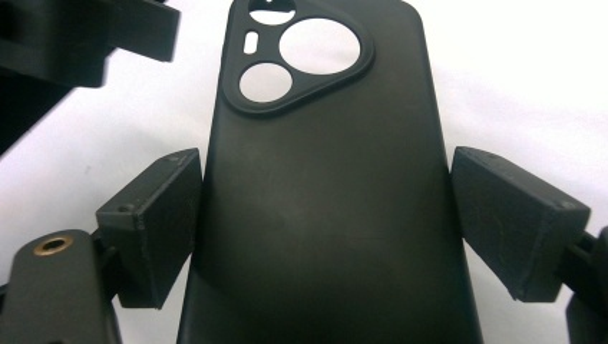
The vector from the black phone case at [323, 208] to the white table at [516, 79] has a length of 6.1 inches.
The actual distance between pixel [334, 138] and pixel [125, 49] is close to 4.5 inches.
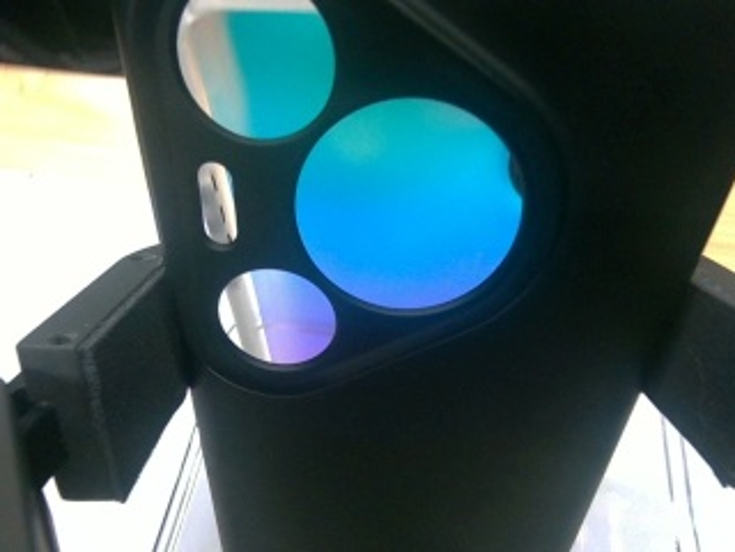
The vector from pixel [660, 261] to pixel [198, 309] has a length of 2.8 inches.
The actual distance between pixel [76, 415] and pixel [538, 426] is close to 2.8 inches.
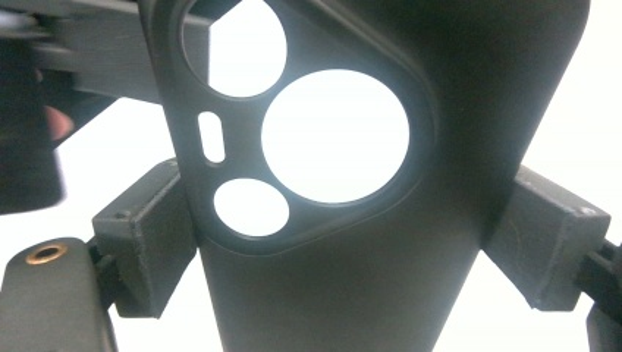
The vector from pixel [461, 198] to the case at [352, 292] has a length of 1.5 inches.
The actual distance between pixel [564, 257] and pixel [188, 181] is close to 3.4 inches.
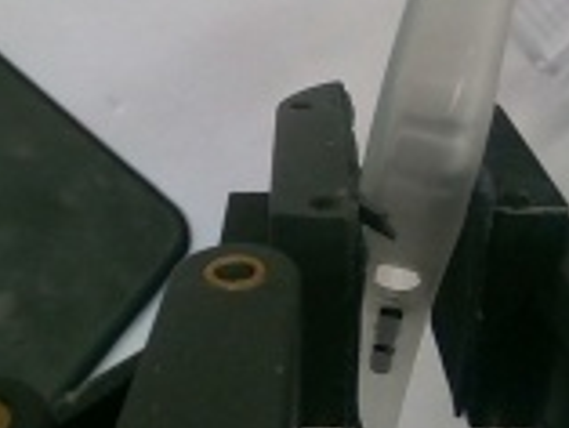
The vector from pixel [222, 270] to the translucent phone case at [458, 48] has a length of 1.3 inches.
The actual distance between pixel [146, 197] and pixel [139, 1] is close to 3.0 inches.
